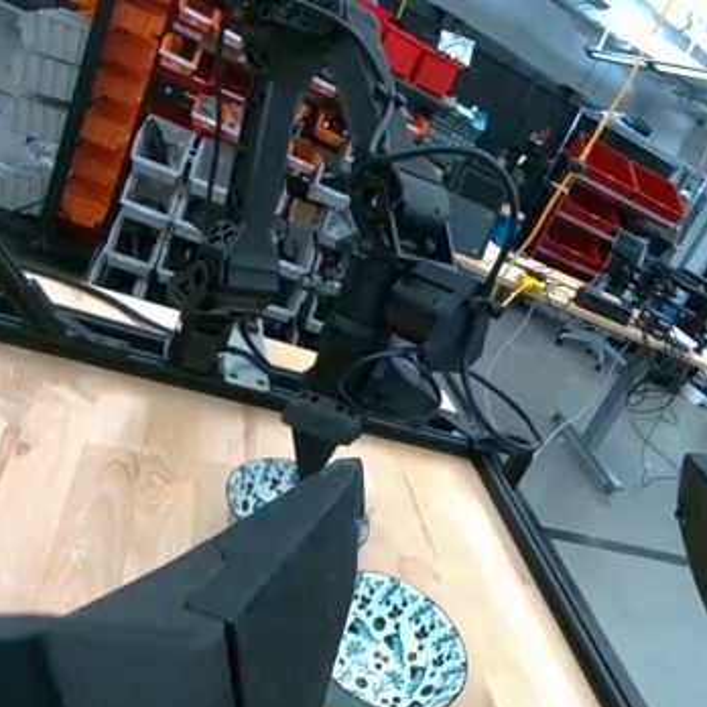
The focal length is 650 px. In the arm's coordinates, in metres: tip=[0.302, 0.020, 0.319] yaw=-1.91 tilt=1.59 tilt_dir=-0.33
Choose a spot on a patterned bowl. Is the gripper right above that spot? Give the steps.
Patterned bowl: pixel (401, 659)
Where the gripper would land: below the image
Offset right in the image: about 0.082 m
Offset up in the image: about 0.293 m
Image right, in the arm's axes = (cos(yaw), sin(yaw)) = (cos(-1.91), sin(-1.91)) = (-0.333, -0.943)
Image up, in the arm's axes = (-sin(yaw), cos(yaw)) = (0.943, -0.333)
Move = offset right * image right + offset up * image up = 0.082 * (-0.333, -0.943) + 0.293 * (0.943, -0.333) = (0.249, -0.175) m
Goal = tip + move = (0.302, 0.020) + (0.249, -0.175) = (0.551, -0.155) m
Distance to move = sqrt(0.249^2 + (-0.175)^2) = 0.304 m
Lined up (within 0.02 m)? 0.304 >= 0.02, so no
